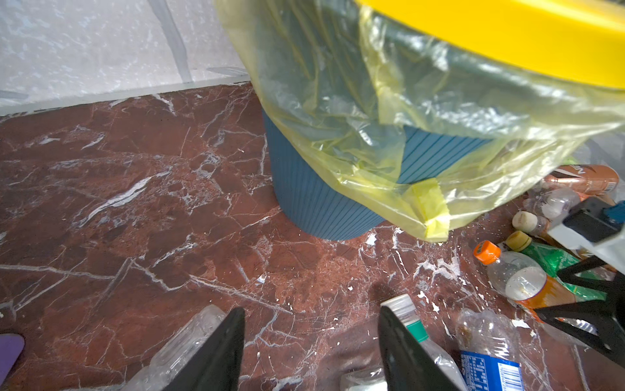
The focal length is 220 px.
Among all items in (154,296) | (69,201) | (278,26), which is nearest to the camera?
(278,26)

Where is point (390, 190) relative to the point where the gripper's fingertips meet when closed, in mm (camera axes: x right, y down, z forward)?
(54, -53, 56)

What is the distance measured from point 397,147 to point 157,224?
12.78 inches

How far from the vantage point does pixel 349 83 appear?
0.09 meters

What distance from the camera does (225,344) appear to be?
0.07m

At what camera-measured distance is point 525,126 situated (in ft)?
0.22

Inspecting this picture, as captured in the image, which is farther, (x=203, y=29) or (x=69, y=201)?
(x=203, y=29)

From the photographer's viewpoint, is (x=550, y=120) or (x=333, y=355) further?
(x=333, y=355)

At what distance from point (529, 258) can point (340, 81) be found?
1.340ft

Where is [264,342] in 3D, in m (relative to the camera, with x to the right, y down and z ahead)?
(-0.056, 0.167, 0.263)

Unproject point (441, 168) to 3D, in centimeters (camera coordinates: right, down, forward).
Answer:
(8.4, -1.6, 14.2)

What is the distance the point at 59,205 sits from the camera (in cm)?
29.3

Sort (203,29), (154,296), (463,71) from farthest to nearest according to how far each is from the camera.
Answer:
(203,29) → (154,296) → (463,71)

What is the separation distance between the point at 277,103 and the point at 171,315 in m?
0.27

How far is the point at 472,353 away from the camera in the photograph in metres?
0.26

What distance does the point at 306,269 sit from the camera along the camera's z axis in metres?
0.31

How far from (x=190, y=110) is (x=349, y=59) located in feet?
1.34

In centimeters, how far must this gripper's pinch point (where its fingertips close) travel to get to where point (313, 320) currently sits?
21.3

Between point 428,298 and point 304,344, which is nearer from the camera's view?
point 304,344

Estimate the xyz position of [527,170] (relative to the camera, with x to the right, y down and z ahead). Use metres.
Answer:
(0.130, -0.013, 0.131)

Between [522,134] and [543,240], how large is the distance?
1.534 feet

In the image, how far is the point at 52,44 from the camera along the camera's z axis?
32.5 centimetres

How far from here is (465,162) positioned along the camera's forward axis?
0.14 m

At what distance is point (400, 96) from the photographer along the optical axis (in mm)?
73

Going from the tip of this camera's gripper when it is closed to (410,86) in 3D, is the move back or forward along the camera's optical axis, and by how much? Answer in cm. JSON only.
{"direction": "back", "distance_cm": 2.6}

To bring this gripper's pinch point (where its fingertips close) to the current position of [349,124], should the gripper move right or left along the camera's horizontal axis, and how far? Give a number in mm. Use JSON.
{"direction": "right", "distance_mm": 19}

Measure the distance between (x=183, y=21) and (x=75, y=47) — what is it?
0.17 meters
